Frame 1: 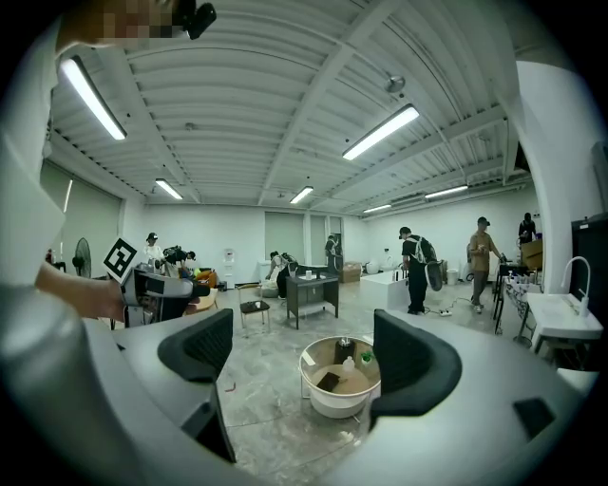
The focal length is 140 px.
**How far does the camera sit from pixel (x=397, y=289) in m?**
2.34 m

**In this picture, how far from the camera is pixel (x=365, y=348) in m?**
0.95 m

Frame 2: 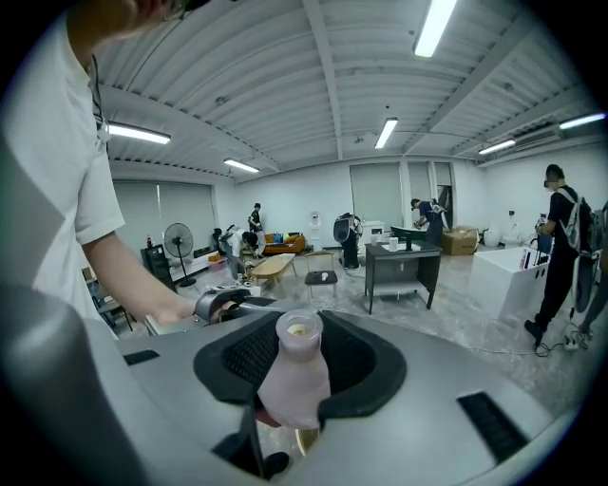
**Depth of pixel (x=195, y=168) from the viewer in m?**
3.28 m

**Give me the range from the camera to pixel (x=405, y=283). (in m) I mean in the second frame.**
1.64 m

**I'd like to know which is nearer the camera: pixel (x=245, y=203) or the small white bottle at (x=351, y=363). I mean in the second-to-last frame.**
the small white bottle at (x=351, y=363)

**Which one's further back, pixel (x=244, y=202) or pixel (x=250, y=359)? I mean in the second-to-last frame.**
pixel (x=244, y=202)

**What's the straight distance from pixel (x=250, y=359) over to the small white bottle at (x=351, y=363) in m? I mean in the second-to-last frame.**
1.21 m

